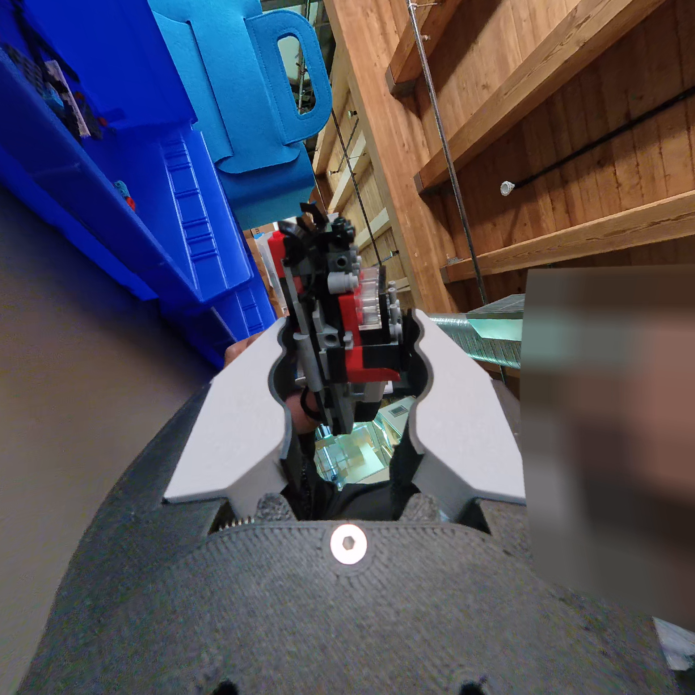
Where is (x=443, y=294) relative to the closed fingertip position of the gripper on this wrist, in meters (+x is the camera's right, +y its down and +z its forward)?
(1.331, -0.723, 3.886)

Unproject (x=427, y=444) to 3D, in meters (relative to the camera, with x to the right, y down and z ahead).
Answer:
(0.020, 0.024, 0.072)

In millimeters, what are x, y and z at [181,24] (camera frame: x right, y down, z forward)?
(-248, -481, 434)

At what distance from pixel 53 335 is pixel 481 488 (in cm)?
21.3

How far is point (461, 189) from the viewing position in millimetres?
3460

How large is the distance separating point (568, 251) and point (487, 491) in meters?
2.86

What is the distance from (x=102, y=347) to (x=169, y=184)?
0.23 meters

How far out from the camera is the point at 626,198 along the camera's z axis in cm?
203.1

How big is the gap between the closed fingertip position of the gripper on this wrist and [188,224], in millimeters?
259

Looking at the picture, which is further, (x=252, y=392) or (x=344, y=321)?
(x=344, y=321)

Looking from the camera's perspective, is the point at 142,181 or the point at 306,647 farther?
the point at 142,181

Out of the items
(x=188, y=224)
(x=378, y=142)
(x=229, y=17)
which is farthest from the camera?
(x=378, y=142)

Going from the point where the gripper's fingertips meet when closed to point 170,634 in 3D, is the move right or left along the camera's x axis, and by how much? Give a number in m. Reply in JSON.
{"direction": "left", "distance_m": 0.025}

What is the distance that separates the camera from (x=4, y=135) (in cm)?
13.2

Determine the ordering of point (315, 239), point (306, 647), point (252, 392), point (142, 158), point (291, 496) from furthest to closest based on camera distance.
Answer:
point (142, 158) > point (291, 496) > point (315, 239) > point (252, 392) > point (306, 647)

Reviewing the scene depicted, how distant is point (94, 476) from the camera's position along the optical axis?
148 mm

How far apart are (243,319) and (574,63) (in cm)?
279.0

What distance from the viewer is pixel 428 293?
399.5 cm

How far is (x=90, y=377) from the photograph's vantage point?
172mm

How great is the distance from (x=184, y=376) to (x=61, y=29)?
1.156 feet

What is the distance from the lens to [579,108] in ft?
6.89

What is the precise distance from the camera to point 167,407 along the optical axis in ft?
0.81

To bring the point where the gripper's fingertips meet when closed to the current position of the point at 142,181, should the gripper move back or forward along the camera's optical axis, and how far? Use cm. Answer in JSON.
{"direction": "forward", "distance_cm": 17.5}

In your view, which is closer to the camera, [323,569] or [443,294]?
[323,569]

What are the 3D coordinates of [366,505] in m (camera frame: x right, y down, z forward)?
(0.023, 0.199, 0.366)

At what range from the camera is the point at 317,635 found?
41mm

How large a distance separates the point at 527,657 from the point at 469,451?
3.6cm
